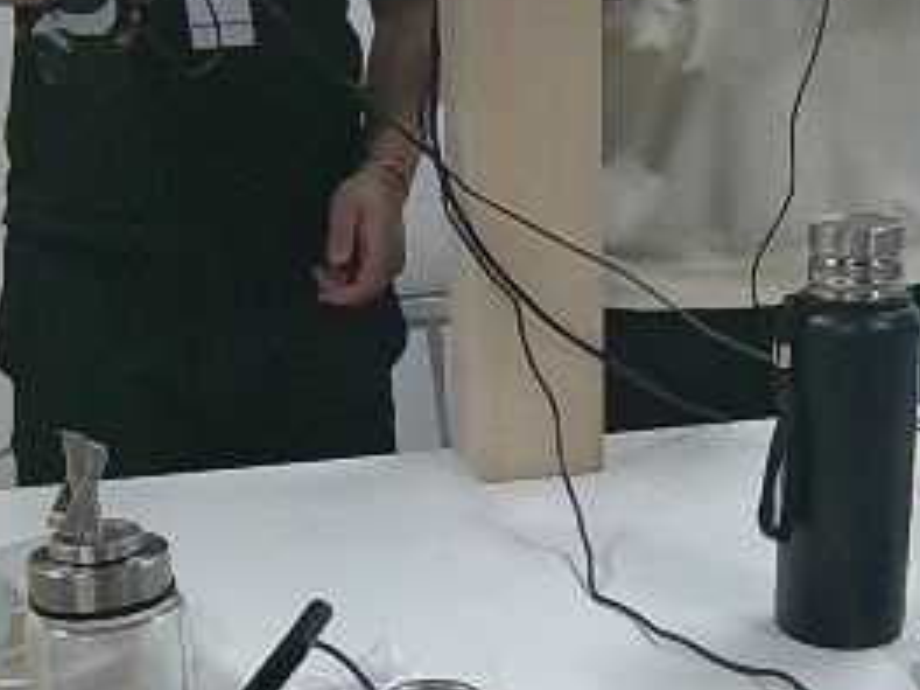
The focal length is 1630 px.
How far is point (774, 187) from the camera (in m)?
1.377
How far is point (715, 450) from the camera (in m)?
1.217
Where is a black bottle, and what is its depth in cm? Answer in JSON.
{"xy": [851, 330], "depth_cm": 82.3}
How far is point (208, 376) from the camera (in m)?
1.497
